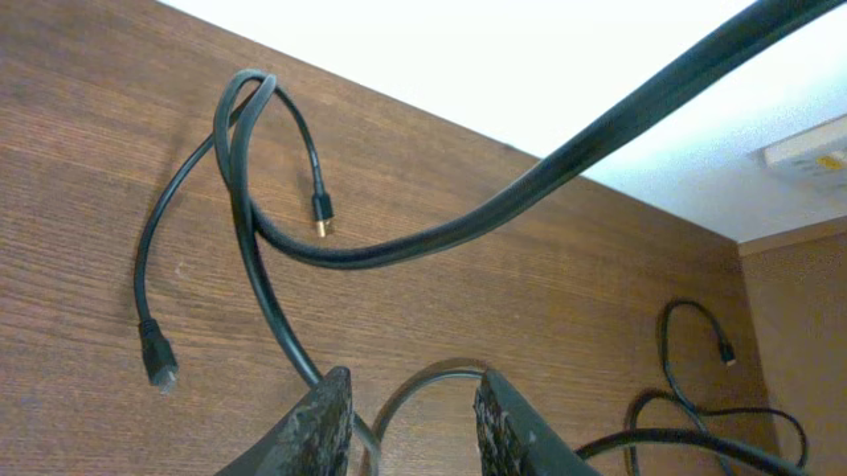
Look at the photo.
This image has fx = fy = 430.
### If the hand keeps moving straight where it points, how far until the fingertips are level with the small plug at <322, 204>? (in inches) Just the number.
9.4

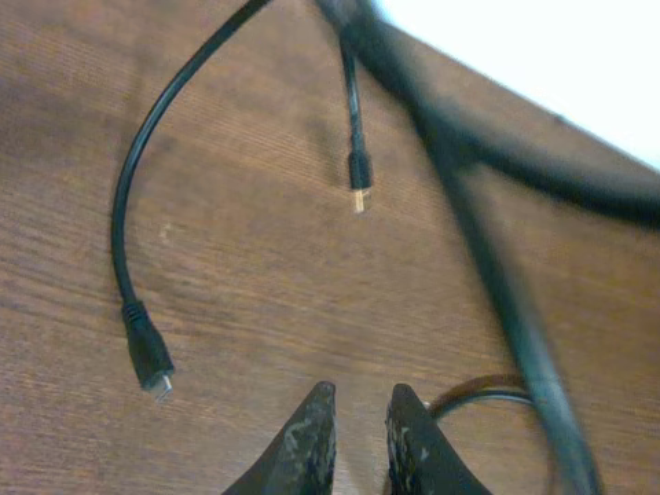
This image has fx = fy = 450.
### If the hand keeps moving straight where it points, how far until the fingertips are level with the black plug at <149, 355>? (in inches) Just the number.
3.7

